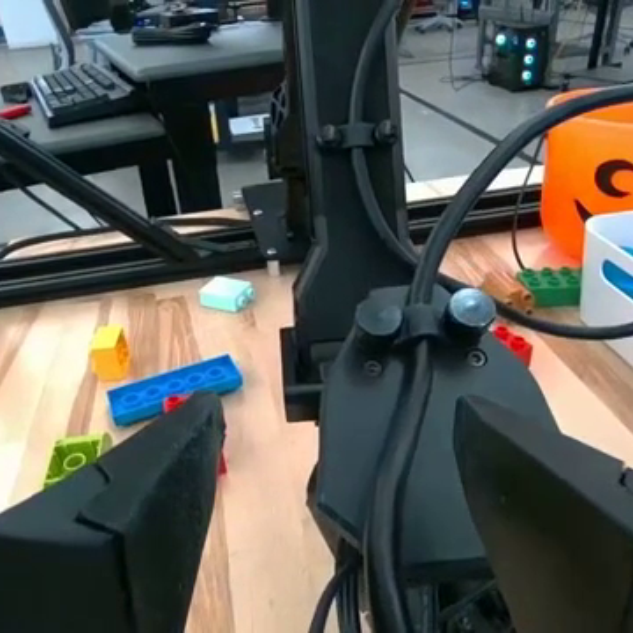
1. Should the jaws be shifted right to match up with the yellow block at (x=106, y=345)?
No
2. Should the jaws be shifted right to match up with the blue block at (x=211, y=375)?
No
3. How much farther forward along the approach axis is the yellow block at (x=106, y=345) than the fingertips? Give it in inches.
12.2 inches
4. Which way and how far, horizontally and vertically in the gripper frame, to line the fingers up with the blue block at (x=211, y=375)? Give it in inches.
2.6 inches to the left, 5.4 inches down
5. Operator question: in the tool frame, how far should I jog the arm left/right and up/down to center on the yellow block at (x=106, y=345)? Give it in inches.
5.9 inches to the left, 4.7 inches down
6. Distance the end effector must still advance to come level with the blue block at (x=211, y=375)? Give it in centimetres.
29.5 centimetres
